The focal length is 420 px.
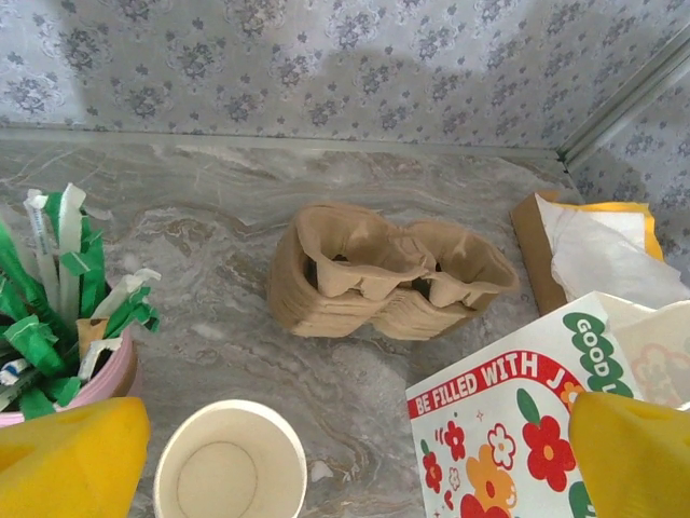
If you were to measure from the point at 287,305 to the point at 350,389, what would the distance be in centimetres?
13.4

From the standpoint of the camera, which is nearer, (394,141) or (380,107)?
(380,107)

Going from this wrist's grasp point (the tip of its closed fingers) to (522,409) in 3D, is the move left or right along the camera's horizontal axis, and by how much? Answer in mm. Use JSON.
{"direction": "right", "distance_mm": 126}

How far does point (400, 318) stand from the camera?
42.6 cm

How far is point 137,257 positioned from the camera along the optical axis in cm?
45.1

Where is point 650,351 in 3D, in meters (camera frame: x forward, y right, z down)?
(0.315, 0.226, 0.069)

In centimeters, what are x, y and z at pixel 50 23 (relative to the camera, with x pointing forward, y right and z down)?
(40.7, -29.2, -22.9)

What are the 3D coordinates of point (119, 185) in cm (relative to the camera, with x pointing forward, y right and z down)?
(48.4, -26.7, -8.6)

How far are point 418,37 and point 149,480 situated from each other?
56.8 cm

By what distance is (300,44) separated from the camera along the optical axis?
50.0cm

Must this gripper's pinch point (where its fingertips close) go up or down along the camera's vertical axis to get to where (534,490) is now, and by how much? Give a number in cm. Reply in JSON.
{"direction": "down", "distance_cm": 12.7}

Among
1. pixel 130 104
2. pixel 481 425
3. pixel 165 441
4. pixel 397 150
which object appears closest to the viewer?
pixel 481 425

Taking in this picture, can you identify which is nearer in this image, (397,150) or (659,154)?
(397,150)

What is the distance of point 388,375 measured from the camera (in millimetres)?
482

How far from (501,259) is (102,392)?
359mm

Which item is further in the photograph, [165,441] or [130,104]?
[130,104]

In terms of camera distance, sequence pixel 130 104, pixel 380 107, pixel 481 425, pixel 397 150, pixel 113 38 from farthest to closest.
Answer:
1. pixel 397 150
2. pixel 380 107
3. pixel 130 104
4. pixel 113 38
5. pixel 481 425

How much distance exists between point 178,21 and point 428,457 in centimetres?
51.8

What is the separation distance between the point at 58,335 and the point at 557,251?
22.61 inches

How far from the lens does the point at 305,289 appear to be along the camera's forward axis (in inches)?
14.05

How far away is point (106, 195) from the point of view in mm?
473

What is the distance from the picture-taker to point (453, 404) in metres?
0.394

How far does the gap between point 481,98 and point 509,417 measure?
518 mm

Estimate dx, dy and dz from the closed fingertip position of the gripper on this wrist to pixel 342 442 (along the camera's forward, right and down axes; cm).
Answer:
(33.6, -0.9, 15.1)

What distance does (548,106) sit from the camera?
729 millimetres

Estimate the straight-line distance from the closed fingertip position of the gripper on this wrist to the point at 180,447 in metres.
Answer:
0.221

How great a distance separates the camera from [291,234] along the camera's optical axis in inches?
14.54
